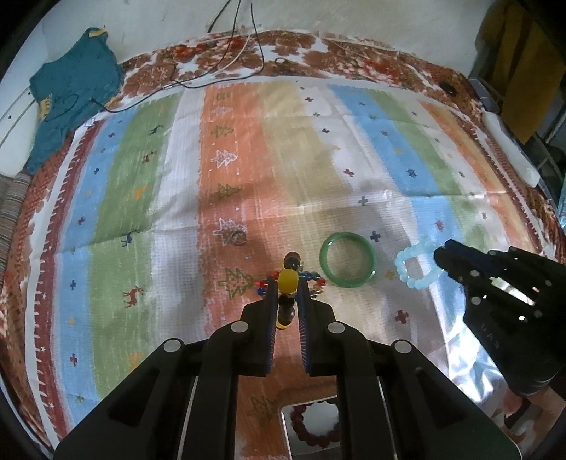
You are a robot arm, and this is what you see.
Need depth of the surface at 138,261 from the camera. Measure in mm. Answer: Maybe 230 millimetres.
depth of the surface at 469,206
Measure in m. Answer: About 0.341 metres.
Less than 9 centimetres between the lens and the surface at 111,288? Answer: no
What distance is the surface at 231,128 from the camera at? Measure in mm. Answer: It's 353 millimetres away.
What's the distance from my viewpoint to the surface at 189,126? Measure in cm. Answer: It's roughly 34.9 centimetres from the lens.
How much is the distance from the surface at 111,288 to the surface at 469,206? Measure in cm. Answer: About 64.8 centimetres, straight-line.
